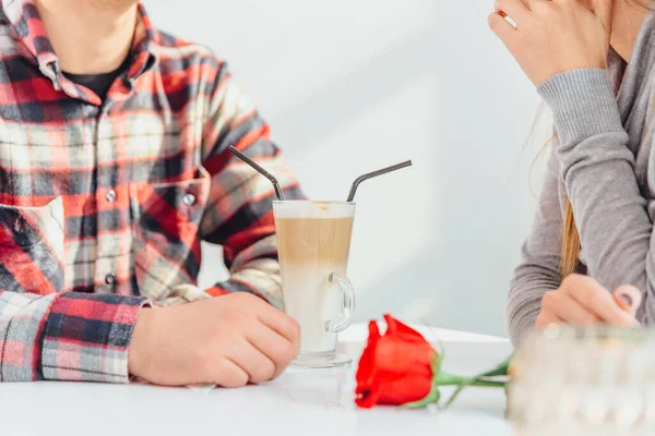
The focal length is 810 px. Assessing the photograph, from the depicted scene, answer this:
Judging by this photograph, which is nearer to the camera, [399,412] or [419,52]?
[399,412]

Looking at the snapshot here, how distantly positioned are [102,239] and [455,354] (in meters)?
0.58

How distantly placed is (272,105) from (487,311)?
3.20ft

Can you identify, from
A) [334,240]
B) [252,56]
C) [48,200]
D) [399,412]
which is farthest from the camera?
[252,56]

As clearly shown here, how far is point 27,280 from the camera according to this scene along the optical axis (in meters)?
1.21

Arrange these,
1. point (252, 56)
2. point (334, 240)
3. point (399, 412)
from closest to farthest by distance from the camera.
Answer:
point (399, 412), point (334, 240), point (252, 56)

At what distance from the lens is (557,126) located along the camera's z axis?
93 centimetres

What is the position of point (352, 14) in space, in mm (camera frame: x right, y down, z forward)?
(80, -661, 2646)

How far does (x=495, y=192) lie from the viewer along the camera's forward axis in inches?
105

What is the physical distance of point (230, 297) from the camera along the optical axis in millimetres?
841

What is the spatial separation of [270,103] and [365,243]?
556 millimetres

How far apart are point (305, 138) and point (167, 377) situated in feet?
6.13

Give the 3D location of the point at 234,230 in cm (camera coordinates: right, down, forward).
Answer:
(-15, 2, 132)

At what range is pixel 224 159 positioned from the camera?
134 cm

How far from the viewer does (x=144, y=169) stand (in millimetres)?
1302

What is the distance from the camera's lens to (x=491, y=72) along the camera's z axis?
105 inches

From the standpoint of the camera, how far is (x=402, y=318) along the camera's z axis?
2650 millimetres

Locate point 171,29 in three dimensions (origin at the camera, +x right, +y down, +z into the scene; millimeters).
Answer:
(-480, -581, 2516)

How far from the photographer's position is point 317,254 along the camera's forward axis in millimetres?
865

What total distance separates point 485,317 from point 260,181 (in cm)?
157

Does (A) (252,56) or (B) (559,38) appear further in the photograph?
(A) (252,56)

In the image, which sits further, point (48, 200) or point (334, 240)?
point (48, 200)

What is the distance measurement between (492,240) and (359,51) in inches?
29.8
